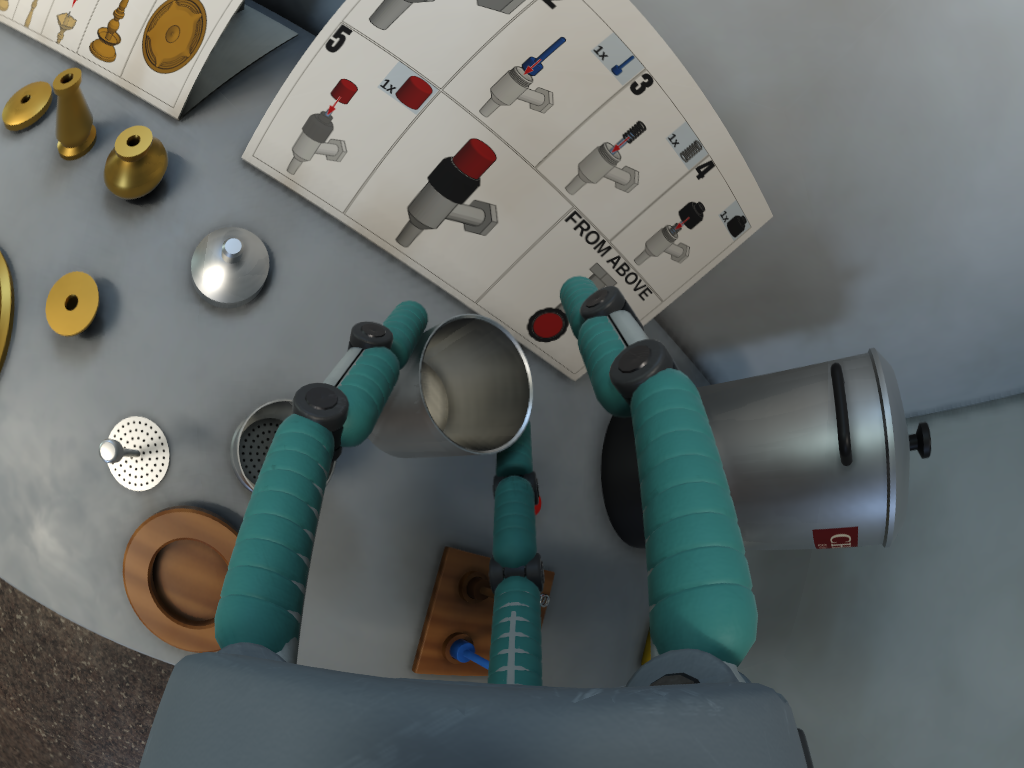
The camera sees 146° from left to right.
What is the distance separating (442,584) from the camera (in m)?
0.31

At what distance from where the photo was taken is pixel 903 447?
23.6cm

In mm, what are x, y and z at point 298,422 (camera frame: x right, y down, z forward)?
(-51, 9, 86)

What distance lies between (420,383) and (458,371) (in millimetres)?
73

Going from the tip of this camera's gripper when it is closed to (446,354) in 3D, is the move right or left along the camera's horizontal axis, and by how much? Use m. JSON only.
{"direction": "left", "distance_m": 0.029}

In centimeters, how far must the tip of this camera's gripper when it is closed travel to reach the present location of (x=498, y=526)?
6.7

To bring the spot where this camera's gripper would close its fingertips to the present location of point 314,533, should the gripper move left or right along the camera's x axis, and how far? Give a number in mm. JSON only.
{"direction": "left", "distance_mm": 35}

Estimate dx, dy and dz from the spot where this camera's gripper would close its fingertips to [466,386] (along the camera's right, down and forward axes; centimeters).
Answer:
(-1.9, 1.1, 4.9)

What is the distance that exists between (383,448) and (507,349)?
3.12 inches

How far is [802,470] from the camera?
0.30 m

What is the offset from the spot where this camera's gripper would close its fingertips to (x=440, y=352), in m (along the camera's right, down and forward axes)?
(-0.033, -0.007, 0.042)

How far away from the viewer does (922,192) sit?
0.889ft

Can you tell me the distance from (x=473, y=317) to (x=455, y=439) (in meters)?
0.07

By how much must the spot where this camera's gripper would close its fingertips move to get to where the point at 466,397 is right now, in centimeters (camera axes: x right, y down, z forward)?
(-2.0, 1.7, 5.1)

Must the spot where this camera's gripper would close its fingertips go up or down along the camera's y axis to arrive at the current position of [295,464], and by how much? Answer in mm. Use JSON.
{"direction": "down", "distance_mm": 27}

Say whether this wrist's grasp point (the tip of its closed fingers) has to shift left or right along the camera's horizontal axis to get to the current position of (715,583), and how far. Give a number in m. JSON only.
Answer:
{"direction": "right", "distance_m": 0.032}

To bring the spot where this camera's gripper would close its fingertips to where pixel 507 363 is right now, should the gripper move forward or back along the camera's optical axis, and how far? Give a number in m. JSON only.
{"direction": "forward", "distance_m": 0.022}

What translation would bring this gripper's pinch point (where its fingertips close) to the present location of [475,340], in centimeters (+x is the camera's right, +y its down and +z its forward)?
(-1.2, -1.1, 2.2)

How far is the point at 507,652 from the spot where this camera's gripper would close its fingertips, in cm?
11.1

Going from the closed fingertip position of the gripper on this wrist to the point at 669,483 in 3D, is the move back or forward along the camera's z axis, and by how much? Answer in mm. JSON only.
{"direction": "back", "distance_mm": 107}
